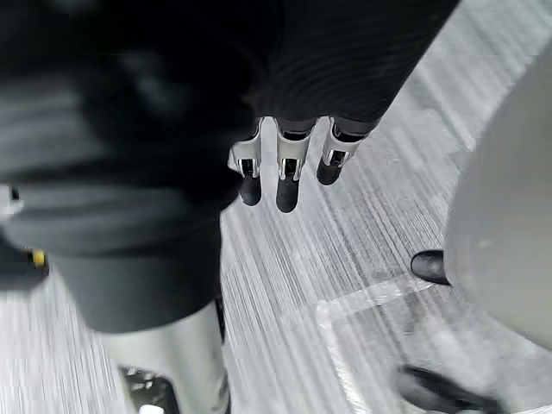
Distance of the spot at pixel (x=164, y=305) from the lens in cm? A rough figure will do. ~5 centimeters
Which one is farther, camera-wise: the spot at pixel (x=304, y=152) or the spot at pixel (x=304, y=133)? The spot at pixel (x=304, y=152)
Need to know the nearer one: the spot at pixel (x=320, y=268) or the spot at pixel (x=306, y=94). The spot at pixel (x=306, y=94)
